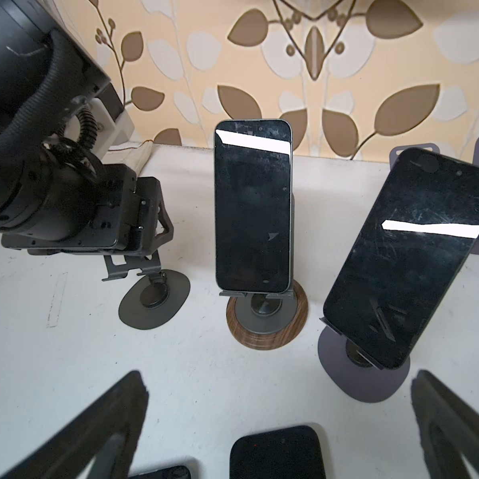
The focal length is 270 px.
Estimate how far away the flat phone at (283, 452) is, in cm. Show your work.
True span ≈ 7.3 cm
Edges: (230, 452), (321, 452)
Span in pixels = 321 − 230 = 91 px
Distance = focal length × true span ÷ span in pixels = 270 × 7.3 ÷ 91 = 21.7 cm
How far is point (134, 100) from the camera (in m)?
0.667
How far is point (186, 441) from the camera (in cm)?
22.8
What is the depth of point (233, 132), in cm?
23.5
